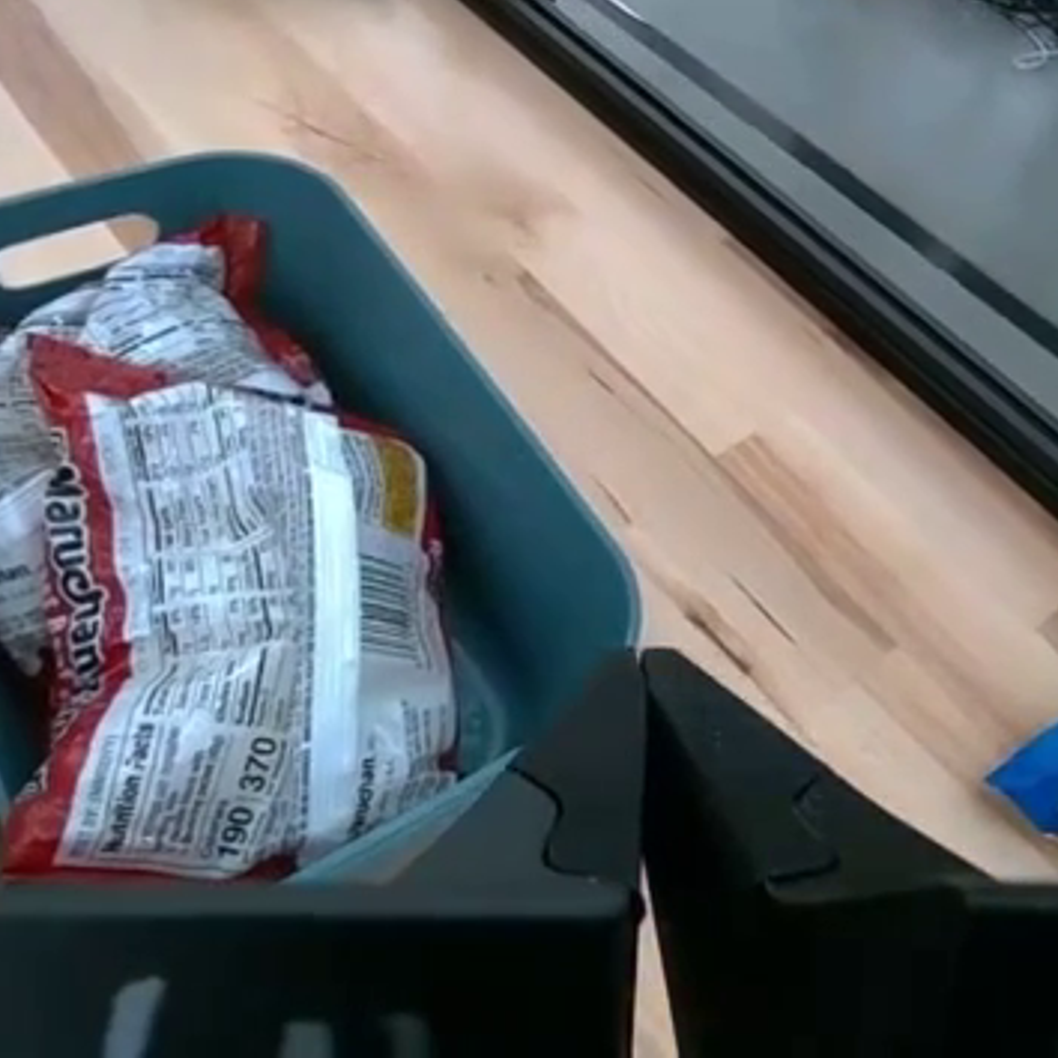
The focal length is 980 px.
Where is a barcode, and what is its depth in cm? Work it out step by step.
Location: (387, 578)
Edges: (386, 561), (392, 657)
Apparent size = √((392 - 386)² + (657 - 561)²) = 96 px
True size ≈ 2.4 cm
Distance from the camera = focal length · true size / apparent size = 980 · 2.4 / 96 = 24.5 cm
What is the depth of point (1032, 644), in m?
0.334
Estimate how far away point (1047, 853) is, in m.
0.290
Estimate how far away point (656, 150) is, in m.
0.456
